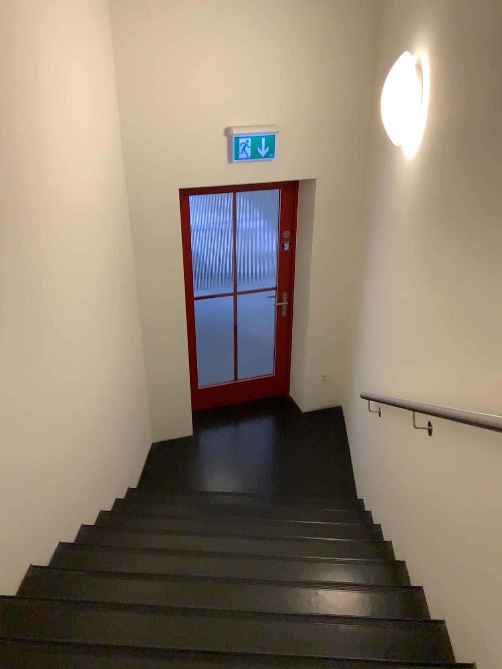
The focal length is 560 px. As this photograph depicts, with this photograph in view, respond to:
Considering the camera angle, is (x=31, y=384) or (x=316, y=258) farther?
(x=316, y=258)

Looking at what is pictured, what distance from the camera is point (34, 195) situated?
7.42ft

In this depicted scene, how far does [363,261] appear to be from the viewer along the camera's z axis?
162 inches

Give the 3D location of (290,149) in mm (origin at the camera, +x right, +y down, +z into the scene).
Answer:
(286, -1264, 3945)

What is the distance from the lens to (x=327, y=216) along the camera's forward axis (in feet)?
14.3

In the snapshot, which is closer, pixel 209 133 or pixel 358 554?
pixel 358 554

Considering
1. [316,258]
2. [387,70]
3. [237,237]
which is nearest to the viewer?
[387,70]

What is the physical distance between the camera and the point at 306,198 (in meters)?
4.38

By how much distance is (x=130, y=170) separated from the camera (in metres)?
3.64

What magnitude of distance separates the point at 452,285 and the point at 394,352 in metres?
0.94

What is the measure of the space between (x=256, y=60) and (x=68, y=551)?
3091 millimetres

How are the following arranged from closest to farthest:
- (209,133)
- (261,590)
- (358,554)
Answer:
(261,590), (358,554), (209,133)

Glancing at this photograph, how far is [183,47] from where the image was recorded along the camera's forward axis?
3.43 m

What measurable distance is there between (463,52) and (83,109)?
5.99ft

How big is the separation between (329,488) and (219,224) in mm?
2349

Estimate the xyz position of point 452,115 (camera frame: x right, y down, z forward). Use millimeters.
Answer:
(732, -768, 2014)

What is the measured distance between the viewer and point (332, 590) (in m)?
2.27

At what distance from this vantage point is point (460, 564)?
179 cm

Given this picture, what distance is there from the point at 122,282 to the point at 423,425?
218 cm

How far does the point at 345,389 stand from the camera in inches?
196

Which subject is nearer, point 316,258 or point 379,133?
point 379,133

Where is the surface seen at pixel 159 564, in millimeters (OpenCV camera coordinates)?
(-401, 1051, 2465)

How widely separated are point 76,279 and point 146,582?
144cm
